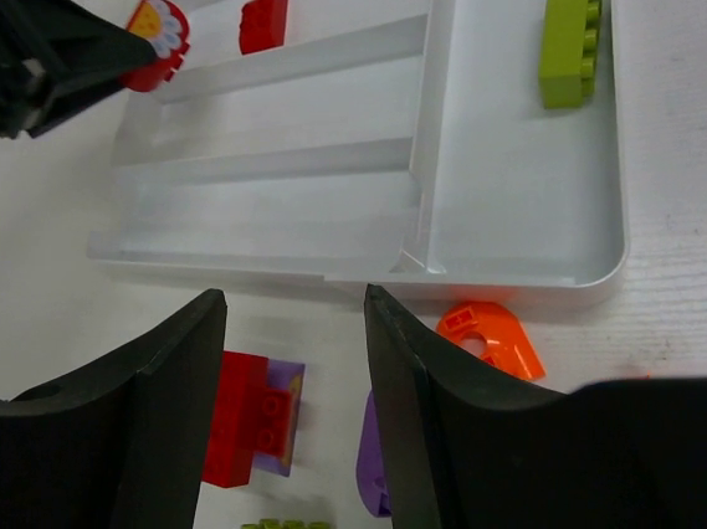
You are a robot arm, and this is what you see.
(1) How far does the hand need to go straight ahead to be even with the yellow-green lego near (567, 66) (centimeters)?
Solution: approximately 13.2 cm
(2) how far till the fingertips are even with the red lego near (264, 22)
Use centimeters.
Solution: approximately 28.7 cm
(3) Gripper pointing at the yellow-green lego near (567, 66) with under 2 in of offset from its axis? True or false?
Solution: false
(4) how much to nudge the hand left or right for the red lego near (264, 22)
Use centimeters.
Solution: left: 3.0 cm
